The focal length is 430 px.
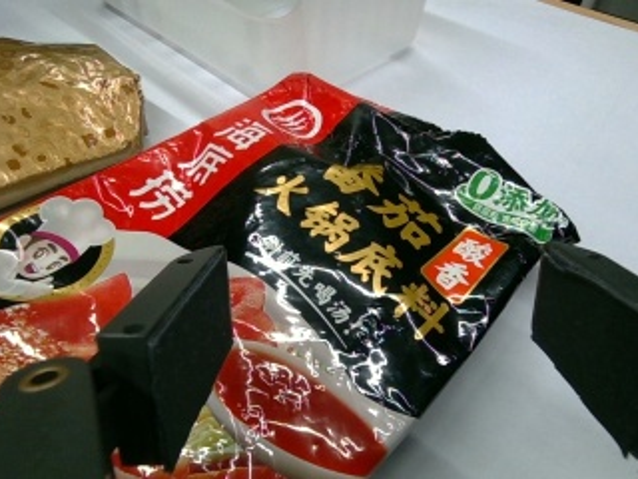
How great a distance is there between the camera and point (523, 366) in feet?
0.49

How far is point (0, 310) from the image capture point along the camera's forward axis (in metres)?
0.12

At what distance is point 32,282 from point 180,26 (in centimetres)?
18.9

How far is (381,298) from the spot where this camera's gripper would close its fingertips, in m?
0.02

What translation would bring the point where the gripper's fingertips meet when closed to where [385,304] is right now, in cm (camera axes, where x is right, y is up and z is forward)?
(0.4, -1.0, 1.4)

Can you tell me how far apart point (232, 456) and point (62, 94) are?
0.589 feet

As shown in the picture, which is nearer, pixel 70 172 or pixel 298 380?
pixel 298 380

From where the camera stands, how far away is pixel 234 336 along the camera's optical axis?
11.7 centimetres

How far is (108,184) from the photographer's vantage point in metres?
0.16

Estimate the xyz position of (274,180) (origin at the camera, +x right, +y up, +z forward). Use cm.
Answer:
(-1.5, 2.1, 15.3)

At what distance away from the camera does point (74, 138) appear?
0.20 meters

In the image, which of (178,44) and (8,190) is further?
(178,44)

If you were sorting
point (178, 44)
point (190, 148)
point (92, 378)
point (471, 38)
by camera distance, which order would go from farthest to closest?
point (471, 38)
point (178, 44)
point (190, 148)
point (92, 378)

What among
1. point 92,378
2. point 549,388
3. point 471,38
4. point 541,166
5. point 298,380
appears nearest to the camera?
point 92,378

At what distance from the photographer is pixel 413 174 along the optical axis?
166 mm

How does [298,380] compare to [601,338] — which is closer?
[601,338]

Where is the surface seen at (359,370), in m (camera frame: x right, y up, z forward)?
(0.011, -0.035, 0.115)

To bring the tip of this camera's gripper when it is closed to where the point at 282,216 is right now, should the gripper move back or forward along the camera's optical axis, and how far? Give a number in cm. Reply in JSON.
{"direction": "forward", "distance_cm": 3.1}

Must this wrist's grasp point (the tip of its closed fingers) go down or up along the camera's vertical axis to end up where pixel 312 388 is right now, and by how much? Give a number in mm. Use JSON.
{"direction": "down", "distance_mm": 29}

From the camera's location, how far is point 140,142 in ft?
0.69

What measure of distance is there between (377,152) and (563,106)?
0.15 metres

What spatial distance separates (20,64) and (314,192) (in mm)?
155

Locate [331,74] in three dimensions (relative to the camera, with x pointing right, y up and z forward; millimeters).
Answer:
(8, 94, 246)

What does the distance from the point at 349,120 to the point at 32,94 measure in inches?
5.50

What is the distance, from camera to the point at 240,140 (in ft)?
0.56

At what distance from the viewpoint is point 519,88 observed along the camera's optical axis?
0.26 meters
